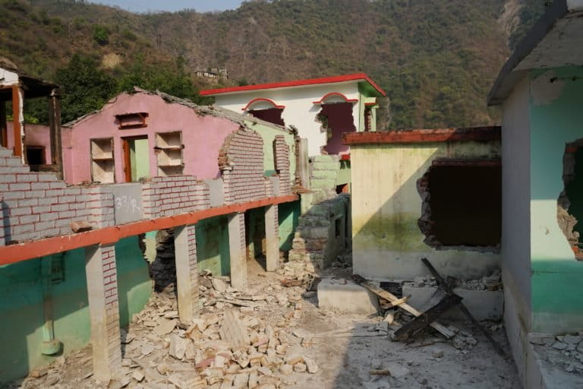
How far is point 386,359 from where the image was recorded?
742 cm

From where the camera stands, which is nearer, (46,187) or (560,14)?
(560,14)

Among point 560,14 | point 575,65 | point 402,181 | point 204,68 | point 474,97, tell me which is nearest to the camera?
point 560,14

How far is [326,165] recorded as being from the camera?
17234mm

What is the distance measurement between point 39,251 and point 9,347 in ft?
6.62

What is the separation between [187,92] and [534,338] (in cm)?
2853

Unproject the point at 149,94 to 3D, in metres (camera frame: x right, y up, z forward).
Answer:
(-4.08, 2.86, 12.42)

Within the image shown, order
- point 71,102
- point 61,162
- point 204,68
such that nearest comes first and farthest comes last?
point 61,162
point 71,102
point 204,68

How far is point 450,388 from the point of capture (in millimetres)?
6523

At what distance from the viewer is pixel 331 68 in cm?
5578

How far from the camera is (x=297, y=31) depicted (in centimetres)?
6219

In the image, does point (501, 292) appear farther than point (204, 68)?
No

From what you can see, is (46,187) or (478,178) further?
(478,178)

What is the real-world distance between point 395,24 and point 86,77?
5246 centimetres

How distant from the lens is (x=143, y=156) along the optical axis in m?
13.9

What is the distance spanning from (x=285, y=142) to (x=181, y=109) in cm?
401

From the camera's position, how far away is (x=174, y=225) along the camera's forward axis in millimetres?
8508

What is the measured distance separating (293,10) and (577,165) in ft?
219

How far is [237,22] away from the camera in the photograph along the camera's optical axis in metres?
66.3

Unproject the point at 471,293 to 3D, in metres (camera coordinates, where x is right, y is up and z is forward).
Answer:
(3.65, -2.00, 8.77)

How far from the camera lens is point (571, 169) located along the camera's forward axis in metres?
5.77

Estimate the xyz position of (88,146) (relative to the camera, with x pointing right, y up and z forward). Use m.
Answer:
(-6.23, 1.48, 13.30)

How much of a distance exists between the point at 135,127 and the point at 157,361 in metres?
7.49
